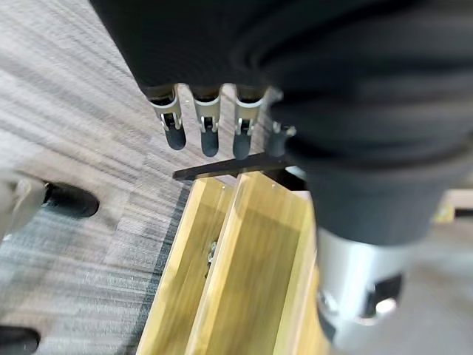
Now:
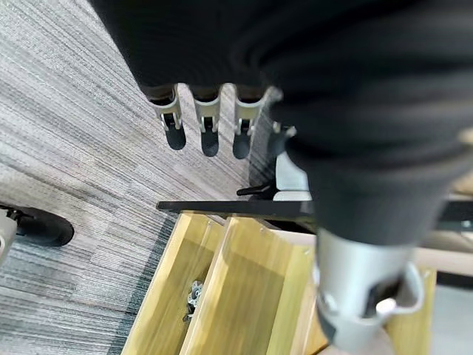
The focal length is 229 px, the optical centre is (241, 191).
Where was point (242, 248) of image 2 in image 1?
[254, 203]
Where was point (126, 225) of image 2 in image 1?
[146, 194]
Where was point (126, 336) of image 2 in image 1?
[154, 294]
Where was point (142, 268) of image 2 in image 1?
[164, 234]
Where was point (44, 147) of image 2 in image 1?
[66, 125]
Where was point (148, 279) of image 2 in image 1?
[170, 244]
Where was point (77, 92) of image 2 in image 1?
[89, 69]
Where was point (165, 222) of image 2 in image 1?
[182, 191]
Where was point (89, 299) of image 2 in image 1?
[119, 262]
